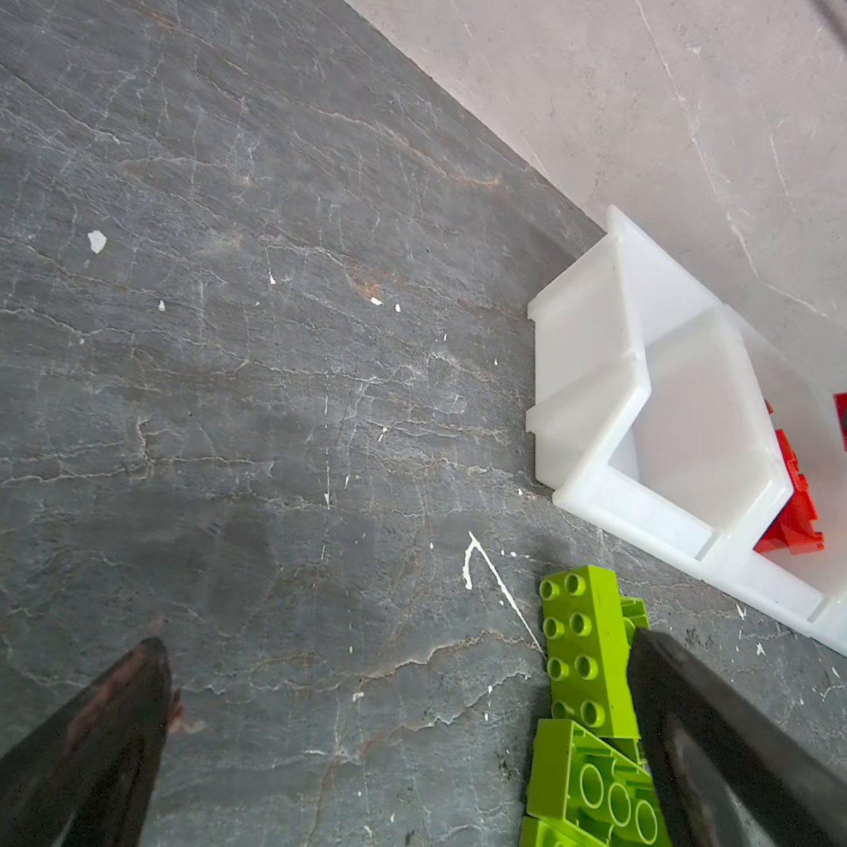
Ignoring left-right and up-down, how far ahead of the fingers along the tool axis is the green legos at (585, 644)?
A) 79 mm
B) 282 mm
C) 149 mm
A
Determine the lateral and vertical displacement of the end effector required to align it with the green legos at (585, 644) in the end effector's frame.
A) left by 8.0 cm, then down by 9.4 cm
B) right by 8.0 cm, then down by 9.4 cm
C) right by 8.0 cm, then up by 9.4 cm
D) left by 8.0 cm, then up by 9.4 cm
B
